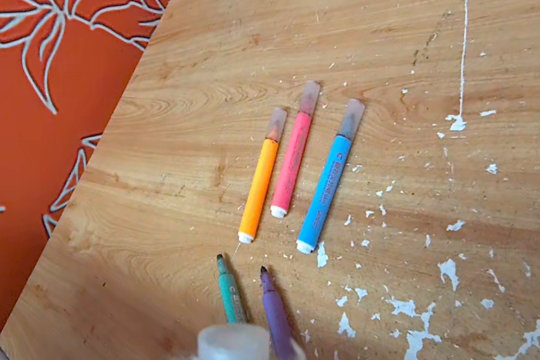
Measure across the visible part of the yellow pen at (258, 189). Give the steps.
Physical size: about 13.8 cm
Endpoints: (244, 243), (281, 108)
Size in the image = sqrt((281 - 244)^2 + (243 - 108)^2) = 140 px
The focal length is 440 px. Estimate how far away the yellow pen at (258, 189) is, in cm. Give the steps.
Depth = focal length * physical size / size in the image = 440 * 13.8 / 140 = 43.4 cm
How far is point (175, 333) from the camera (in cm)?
41.4
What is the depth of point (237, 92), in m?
0.536
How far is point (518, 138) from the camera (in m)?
0.295
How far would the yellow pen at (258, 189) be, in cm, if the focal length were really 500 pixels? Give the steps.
Depth = focal length * physical size / size in the image = 500 * 13.8 / 140 = 49.3 cm
